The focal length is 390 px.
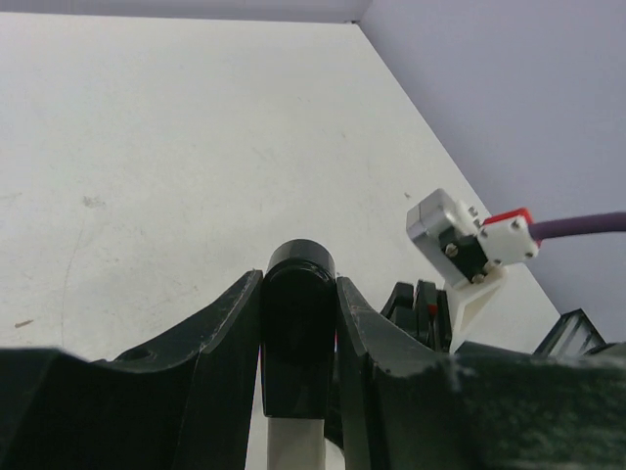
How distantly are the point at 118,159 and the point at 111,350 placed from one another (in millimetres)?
206

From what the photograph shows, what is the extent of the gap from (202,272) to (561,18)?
65.0 cm

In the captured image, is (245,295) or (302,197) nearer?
(245,295)

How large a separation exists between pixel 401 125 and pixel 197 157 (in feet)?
1.33

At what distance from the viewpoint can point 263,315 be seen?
3.97 inches

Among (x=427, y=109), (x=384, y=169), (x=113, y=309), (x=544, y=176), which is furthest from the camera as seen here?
(x=427, y=109)

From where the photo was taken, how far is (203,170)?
18.31 inches

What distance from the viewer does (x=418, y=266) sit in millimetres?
567

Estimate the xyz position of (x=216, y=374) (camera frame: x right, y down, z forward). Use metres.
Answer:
(-0.014, 0.020, 0.056)

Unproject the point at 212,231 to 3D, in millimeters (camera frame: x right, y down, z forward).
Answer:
(-111, -9, 435)

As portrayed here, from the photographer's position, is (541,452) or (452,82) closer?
(541,452)

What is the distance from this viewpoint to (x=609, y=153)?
1.953 ft

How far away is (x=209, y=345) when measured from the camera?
8.0 cm

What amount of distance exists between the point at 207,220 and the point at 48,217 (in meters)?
0.15

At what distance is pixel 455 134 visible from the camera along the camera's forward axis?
76.3 cm

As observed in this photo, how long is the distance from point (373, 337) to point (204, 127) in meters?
0.47

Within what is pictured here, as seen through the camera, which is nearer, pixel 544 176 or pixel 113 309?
pixel 113 309

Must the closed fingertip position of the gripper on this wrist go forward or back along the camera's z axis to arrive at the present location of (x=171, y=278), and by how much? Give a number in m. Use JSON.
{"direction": "forward", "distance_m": 0.241}

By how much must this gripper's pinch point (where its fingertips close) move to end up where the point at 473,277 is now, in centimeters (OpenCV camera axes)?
(8.0, 0.1, 2.8)

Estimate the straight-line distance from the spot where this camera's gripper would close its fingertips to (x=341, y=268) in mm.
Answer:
353

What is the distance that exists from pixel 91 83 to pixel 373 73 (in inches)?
19.79

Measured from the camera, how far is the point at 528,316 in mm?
641

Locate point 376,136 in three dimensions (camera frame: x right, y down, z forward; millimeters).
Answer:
(112, -176, 661)

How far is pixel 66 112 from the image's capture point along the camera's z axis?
0.41 meters

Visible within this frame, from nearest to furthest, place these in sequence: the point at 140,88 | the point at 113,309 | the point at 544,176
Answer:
the point at 113,309
the point at 140,88
the point at 544,176

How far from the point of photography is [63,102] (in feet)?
1.37

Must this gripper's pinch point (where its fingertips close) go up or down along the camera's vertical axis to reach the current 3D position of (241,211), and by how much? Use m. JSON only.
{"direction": "up", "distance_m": 0.050}
